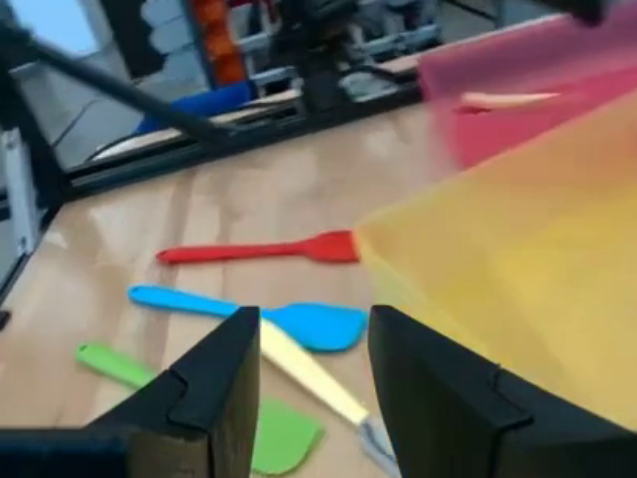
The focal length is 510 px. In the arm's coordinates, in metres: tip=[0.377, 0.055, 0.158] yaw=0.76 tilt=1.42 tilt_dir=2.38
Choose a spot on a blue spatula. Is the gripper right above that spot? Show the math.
Blue spatula: pixel (326, 327)
Spot straight below the gripper: below the image
Error right in the image: about -0.014 m
Error up in the image: about 0.176 m
Image right, in the arm's axes = (cos(yaw), sin(yaw)) = (cos(0.76), sin(0.76)) = (0.725, 0.689)
Image up, in the arm's axes = (-sin(yaw), cos(yaw)) = (-0.689, 0.725)
Move = error right * image right + error up * image up = -0.014 * (0.725, 0.689) + 0.176 * (-0.689, 0.725) = (-0.131, 0.118) m
New position = tip + move = (0.377, 0.055) + (-0.131, 0.118) = (0.246, 0.173) m
Distance to move = sqrt((-0.131)^2 + 0.118^2) = 0.176 m
Lined up (within 0.02 m)? 0.176 >= 0.02, so no
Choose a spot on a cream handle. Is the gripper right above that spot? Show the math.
Cream handle: pixel (284, 352)
Spot straight below the gripper: below the image
Error right in the image: about -0.042 m
Error up in the image: about 0.156 m
Image right, in the arm's axes = (cos(yaw), sin(yaw)) = (cos(0.76), sin(0.76)) = (0.725, 0.689)
Image up, in the arm's axes = (-sin(yaw), cos(yaw)) = (-0.689, 0.725)
Move = error right * image right + error up * image up = -0.042 * (0.725, 0.689) + 0.156 * (-0.689, 0.725) = (-0.138, 0.084) m
New position = tip + move = (0.377, 0.055) + (-0.138, 0.084) = (0.239, 0.139) m
Distance to move = sqrt((-0.138)^2 + 0.084^2) = 0.162 m
Lined up (within 0.02 m)? 0.162 >= 0.02, so no
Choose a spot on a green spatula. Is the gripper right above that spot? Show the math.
Green spatula: pixel (287, 432)
Spot straight below the gripper: below the image
Error right in the image: about -0.044 m
Error up in the image: about 0.104 m
Image right, in the arm's axes = (cos(yaw), sin(yaw)) = (cos(0.76), sin(0.76)) = (0.725, 0.689)
Image up, in the arm's axes = (-sin(yaw), cos(yaw)) = (-0.689, 0.725)
Move = error right * image right + error up * image up = -0.044 * (0.725, 0.689) + 0.104 * (-0.689, 0.725) = (-0.104, 0.045) m
New position = tip + move = (0.377, 0.055) + (-0.104, 0.045) = (0.273, 0.100) m
Distance to move = sqrt((-0.104)^2 + 0.045^2) = 0.113 m
Lined up (within 0.02 m)? 0.113 >= 0.02, so no
